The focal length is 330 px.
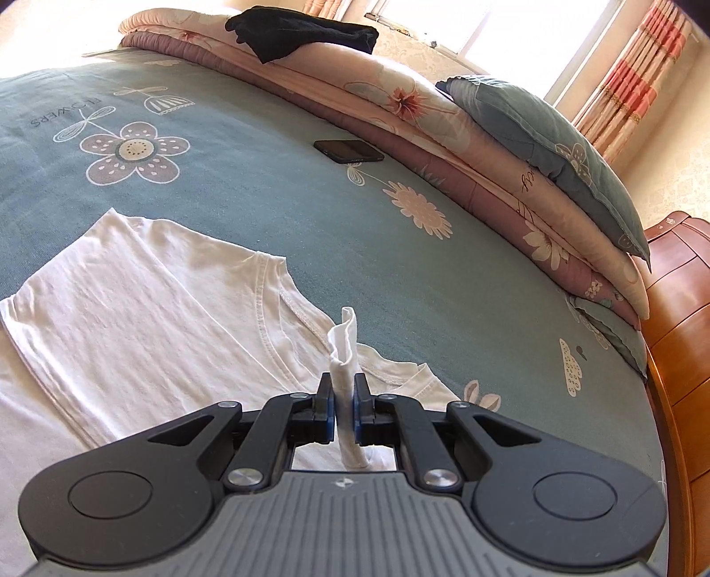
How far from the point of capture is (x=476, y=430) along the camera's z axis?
72 mm

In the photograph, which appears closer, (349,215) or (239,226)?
(239,226)

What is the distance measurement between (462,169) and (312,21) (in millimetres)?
540

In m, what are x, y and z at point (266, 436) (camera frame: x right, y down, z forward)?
(-0.018, 0.031, 0.072)

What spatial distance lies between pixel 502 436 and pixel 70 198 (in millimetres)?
397

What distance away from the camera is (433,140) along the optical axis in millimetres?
664

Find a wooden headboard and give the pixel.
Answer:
[679,355]

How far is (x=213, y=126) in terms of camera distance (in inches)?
18.00

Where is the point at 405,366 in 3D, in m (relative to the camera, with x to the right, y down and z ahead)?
(0.059, 0.058, 0.306)

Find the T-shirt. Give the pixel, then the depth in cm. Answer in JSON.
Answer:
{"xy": [133, 311], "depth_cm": 20.9}

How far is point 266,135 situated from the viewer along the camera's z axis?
0.51 meters

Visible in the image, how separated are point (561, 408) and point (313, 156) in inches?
22.13

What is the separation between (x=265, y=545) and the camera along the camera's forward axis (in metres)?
0.04

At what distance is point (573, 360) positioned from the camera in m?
0.50

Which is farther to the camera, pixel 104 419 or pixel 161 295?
pixel 161 295

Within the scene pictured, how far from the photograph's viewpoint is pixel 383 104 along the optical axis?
0.65 m

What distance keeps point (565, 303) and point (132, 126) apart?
947 mm

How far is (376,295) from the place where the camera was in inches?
14.14

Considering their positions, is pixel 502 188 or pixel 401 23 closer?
pixel 502 188
